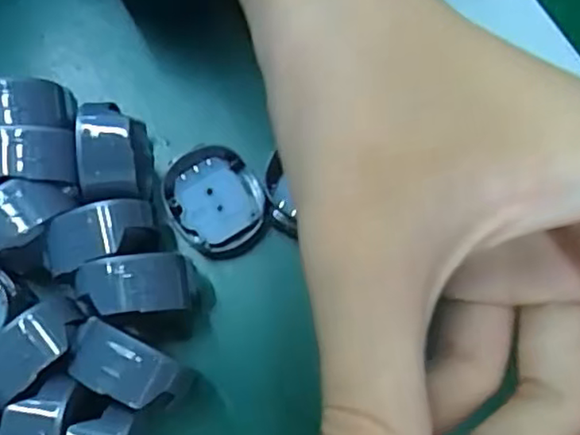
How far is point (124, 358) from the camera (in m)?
0.142
